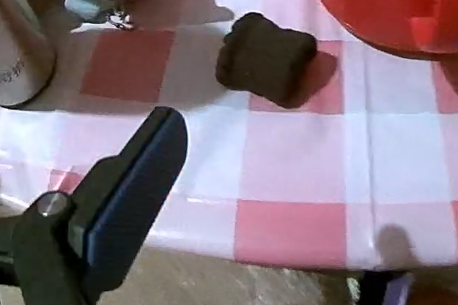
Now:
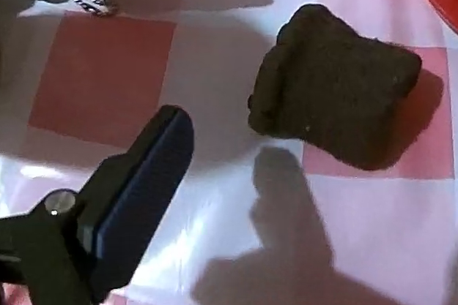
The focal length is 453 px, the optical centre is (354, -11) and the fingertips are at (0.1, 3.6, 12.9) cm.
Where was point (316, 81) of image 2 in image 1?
[252, 50]
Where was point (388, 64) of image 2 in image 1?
[293, 39]
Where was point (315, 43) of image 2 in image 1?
[252, 31]
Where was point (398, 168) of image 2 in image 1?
[306, 107]
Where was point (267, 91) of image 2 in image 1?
[224, 58]
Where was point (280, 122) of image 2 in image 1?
[233, 77]
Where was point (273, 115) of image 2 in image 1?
[228, 72]
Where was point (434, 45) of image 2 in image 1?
[334, 39]
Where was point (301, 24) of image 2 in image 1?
[245, 22]
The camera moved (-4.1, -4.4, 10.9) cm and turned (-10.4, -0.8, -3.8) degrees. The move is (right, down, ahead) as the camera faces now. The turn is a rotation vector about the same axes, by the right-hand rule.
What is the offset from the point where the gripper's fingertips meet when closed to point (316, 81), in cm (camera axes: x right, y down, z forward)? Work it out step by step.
Same point in image 1: (252, 50)
Lens distortion: small
Without the rotation = (252, 50) rotated by (10.4, 0.8, 3.8) degrees = (258, -39)
Shift in y = -39 - 81 = -120 px
Pixels from centre = -39 - (-11) = -28 px
Depth = (focal length · move down - pixels from centre · move ahead) / shift = (453 · (-4.4) - (-28) · 10.9) / (-120) = (-1993.2 - (-305.2)) / (-120) = -1688 / (-120) = 14.1 cm
Right of the camera = (x - centre x) · depth / focal length = (316 - 354) · 14.1 / 453 = -1.2 cm
Down from the camera = (y - centre y) · depth / focal length = (81 - (-11)) · 14.1 / 453 = 2.9 cm
From the fingertips = (right, down, depth) - fingertips = (-1.2, 2.9, 14.1) - (0.1, 3.6, 12.9) = (-1.3, -0.7, 1.2) cm
Would closing now pinch that exact spot? maybe
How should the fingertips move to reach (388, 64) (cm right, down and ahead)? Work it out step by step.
Same point in image 1: (293, 39)
Lens distortion: small
Without the rotation = (293, 39) rotated by (10.4, 0.8, 3.8) degrees = (299, -47)
Shift in y = -47 - 64 = -111 px
Pixels from centre = -47 - (-11) = -36 px
Depth = (focal length · move down - pixels from centre · move ahead) / shift = (453 · (-4.4) - (-36) · 10.9) / (-111) = (-1993.2 - (-392.4)) / (-111) = -1600.8 / (-111) = 14.4 cm
Right of the camera = (x - centre x) · depth / focal length = (388 - 354) · 14.4 / 453 = 1.1 cm
Down from the camera = (y - centre y) · depth / focal length = (64 - (-11)) · 14.4 / 453 = 2.4 cm
From the fingertips = (right, down, depth) - fingertips = (1.1, 2.4, 14.4) - (0.1, 3.6, 12.9) = (1.0, -1.2, 1.5) cm
Would closing now pinch that exact spot? no
